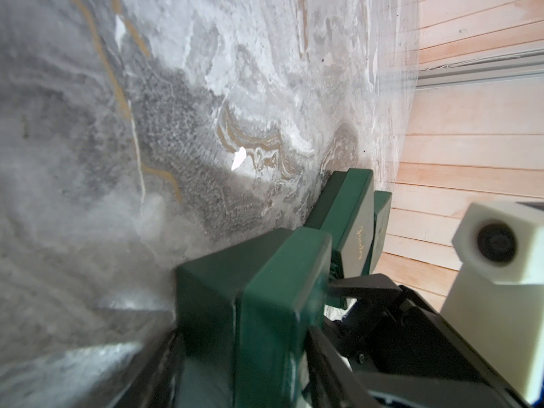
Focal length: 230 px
left-right and up-down from the gripper's centerline to the green box seen at (263, 300) (centimetres; use signs: + is right and down): [+1, -3]
